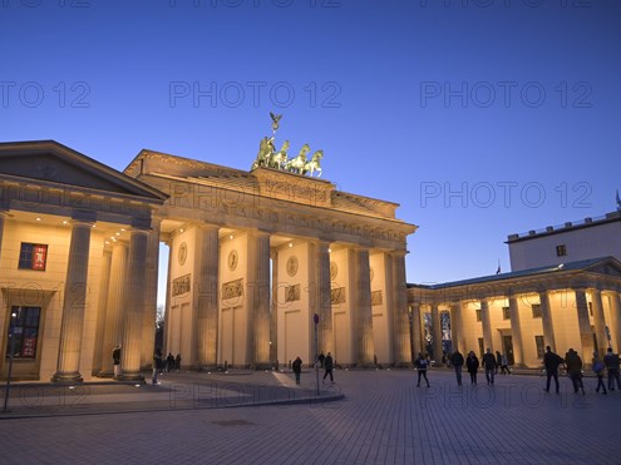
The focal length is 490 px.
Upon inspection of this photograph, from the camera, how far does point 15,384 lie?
2148cm

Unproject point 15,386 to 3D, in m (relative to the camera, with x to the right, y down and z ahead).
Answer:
(-12.59, 6.59, 20.60)

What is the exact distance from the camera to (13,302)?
24630mm

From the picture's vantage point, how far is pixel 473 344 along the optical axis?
199 ft

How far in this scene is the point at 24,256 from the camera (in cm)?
2506

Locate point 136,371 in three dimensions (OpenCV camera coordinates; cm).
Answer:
(-867, 692, 2421)

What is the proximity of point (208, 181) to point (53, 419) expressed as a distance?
95.9 ft

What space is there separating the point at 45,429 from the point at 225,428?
4.32 metres

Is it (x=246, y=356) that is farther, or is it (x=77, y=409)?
(x=246, y=356)

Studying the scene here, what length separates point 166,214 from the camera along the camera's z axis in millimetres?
37726

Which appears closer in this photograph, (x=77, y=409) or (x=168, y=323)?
(x=77, y=409)

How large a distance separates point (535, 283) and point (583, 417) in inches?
1599

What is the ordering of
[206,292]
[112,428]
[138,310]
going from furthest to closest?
[206,292] > [138,310] > [112,428]

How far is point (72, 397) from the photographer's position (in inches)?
732

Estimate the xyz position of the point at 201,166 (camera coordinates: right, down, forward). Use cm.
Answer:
(-936, -569, 4180)

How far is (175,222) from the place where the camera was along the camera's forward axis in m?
41.5

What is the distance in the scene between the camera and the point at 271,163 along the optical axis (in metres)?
46.6

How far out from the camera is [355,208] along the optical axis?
50.9 meters

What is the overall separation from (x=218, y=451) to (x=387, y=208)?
1815 inches

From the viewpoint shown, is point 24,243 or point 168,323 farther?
point 168,323

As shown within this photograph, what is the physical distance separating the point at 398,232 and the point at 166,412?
131 ft

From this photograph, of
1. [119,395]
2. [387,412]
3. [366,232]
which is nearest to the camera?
[387,412]

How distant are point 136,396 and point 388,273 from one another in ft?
117
